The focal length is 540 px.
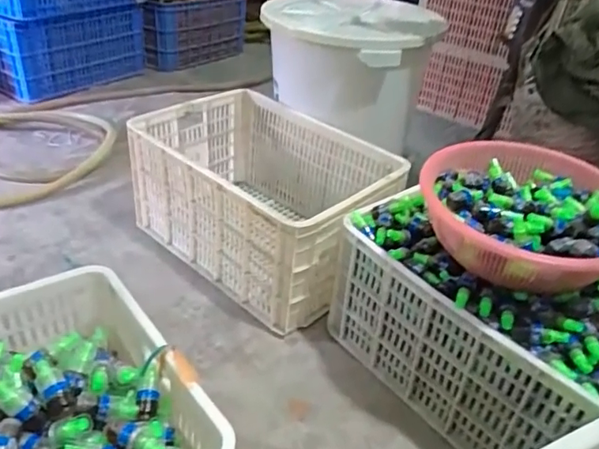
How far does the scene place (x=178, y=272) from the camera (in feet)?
4.369

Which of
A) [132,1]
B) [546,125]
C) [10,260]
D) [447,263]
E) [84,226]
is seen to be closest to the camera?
[447,263]

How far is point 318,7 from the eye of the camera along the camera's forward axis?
1500mm

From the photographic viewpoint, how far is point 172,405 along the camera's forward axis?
763 millimetres

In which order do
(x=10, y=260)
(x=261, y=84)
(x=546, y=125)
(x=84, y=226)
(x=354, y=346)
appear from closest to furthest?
(x=354, y=346), (x=10, y=260), (x=84, y=226), (x=546, y=125), (x=261, y=84)

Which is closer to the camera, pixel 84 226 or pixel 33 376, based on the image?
pixel 33 376

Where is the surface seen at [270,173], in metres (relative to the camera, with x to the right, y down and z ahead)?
(-0.089, -0.157, 1.664)

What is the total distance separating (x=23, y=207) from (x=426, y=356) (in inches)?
44.59

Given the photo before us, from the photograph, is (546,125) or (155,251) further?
(546,125)

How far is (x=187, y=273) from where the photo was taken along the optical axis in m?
1.340

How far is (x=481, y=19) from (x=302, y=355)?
5.473 ft

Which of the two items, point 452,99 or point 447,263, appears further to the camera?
point 452,99

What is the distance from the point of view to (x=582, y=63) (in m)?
1.528

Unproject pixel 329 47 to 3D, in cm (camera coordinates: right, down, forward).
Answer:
(7.5, -43.8, 133.8)

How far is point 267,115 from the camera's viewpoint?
156.1 cm

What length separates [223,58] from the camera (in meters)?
2.682

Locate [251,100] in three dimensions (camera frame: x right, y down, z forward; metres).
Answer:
(-0.143, -0.369, 1.615)

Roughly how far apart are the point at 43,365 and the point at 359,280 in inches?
23.82

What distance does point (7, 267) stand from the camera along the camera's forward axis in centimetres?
131.7

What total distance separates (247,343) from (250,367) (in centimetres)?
6.2

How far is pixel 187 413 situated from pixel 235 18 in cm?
231.9

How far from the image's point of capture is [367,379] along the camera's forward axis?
1137 mm

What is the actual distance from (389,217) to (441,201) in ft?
0.536
